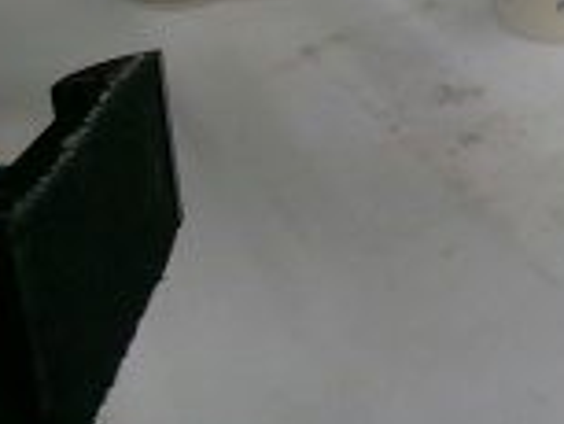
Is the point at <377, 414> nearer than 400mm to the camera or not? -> Yes
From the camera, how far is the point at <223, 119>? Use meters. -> 0.340m
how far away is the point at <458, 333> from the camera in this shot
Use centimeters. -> 24.3cm
